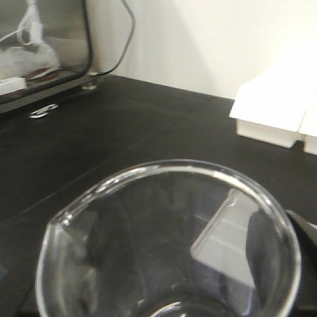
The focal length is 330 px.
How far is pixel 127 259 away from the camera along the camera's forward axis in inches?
4.59

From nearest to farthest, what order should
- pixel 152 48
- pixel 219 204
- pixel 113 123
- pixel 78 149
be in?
1. pixel 219 204
2. pixel 78 149
3. pixel 113 123
4. pixel 152 48

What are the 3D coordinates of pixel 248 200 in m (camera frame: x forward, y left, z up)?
(0.105, -0.029, -0.014)

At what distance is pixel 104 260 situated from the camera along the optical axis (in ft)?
0.36

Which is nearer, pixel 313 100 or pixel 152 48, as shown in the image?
pixel 313 100

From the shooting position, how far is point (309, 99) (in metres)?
0.67

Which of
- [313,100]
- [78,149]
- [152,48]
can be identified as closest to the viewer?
[313,100]

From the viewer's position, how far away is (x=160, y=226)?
0.392 ft

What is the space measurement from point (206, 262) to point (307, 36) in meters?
0.82

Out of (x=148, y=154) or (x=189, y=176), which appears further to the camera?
(x=148, y=154)

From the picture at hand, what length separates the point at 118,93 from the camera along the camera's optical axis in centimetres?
109.6

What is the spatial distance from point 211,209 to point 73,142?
723 millimetres

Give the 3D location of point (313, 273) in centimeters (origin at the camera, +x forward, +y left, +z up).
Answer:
(8.7, -4.2, -3.1)

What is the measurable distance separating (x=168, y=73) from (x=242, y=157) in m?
0.53

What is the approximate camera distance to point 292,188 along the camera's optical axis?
58.9 centimetres

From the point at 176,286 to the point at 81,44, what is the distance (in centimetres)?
105.4

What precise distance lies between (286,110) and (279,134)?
5.7cm

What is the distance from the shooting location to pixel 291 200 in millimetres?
560

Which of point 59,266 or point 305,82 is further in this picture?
point 305,82

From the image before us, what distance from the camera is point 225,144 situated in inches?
29.32

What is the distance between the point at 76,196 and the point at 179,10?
2.216 ft

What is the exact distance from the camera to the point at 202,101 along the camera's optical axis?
38.77 inches

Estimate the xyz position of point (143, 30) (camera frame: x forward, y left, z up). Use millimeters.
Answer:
(1103, 50, 438)
